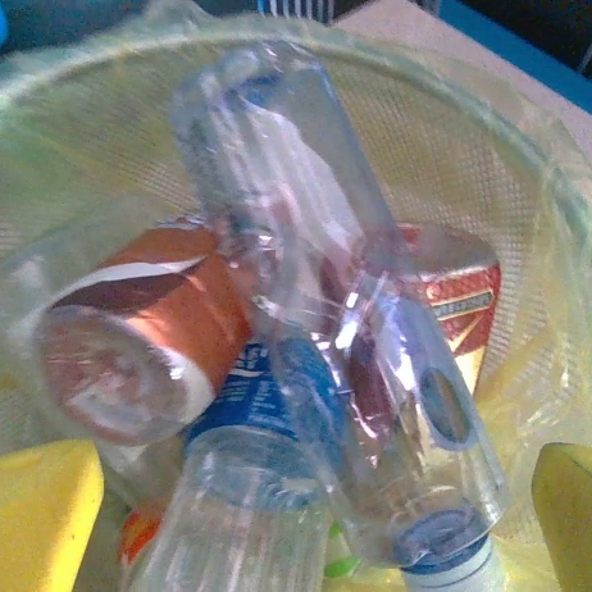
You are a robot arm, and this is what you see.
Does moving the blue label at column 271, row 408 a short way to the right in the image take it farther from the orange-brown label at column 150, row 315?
yes
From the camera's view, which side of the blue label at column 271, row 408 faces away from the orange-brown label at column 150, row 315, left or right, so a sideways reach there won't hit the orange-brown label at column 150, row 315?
right
